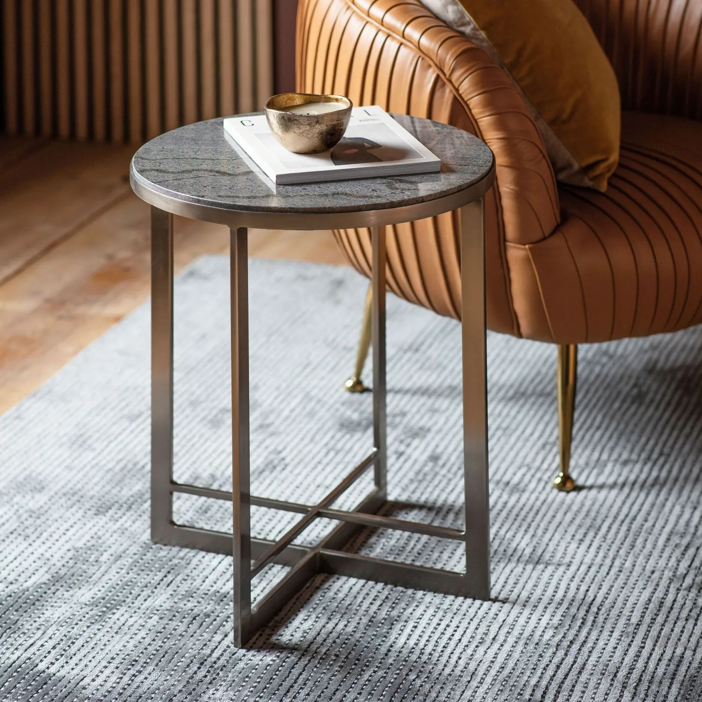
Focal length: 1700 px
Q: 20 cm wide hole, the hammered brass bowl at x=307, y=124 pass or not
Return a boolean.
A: true
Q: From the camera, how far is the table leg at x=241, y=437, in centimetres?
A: 197.3 cm
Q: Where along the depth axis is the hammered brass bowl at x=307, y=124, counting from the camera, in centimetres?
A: 192.5 cm
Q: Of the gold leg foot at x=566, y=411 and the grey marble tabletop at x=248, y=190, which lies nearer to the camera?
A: the grey marble tabletop
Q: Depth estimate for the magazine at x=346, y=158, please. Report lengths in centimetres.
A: 194.2 cm
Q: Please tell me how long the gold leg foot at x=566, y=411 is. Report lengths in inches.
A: 8.2 in
